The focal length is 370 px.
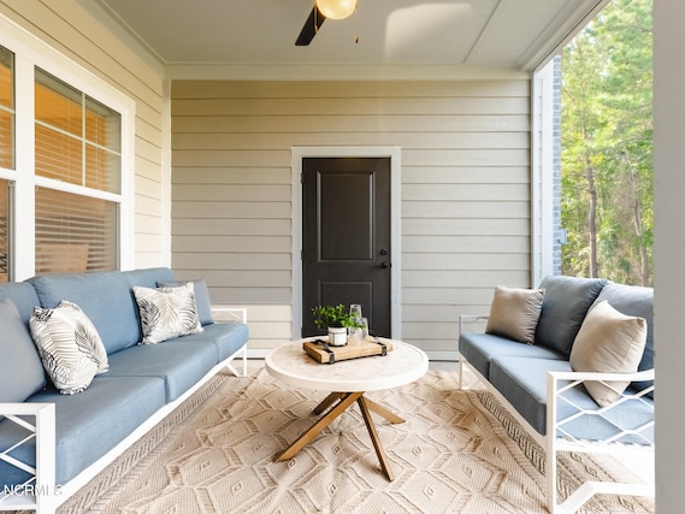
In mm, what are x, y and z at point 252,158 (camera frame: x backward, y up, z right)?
(-3703, 981, -899)

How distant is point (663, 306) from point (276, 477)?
1.75 m

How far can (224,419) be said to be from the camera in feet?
7.73

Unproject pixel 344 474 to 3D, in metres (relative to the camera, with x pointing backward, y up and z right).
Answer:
(-1.78, -1.04, 0.01)

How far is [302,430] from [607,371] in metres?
1.60

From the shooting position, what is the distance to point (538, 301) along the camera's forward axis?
8.86ft

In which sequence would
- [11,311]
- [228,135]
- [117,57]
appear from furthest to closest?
[228,135] > [117,57] > [11,311]

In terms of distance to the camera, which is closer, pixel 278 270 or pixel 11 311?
pixel 11 311

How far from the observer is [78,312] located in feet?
6.20

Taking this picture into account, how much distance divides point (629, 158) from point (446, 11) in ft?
6.22

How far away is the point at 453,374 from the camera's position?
3.24 m

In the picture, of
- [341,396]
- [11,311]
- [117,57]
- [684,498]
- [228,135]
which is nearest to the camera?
[684,498]

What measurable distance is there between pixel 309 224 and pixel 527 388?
8.11 feet

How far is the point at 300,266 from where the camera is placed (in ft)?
12.2

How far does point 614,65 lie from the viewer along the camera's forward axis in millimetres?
3292

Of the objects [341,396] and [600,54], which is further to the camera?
[600,54]

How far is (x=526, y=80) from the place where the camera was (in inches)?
143

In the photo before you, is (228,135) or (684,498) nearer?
(684,498)

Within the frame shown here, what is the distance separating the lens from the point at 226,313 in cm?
371

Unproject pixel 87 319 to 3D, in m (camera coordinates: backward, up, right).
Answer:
(-1.91, -0.32, -1.31)

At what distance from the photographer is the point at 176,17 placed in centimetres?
294

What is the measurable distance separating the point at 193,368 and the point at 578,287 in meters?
2.46

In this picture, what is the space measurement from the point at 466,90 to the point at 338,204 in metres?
1.68
